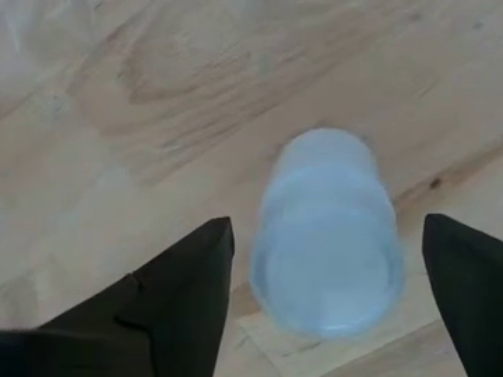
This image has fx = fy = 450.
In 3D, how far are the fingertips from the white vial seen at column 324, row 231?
It measures 15 millimeters.
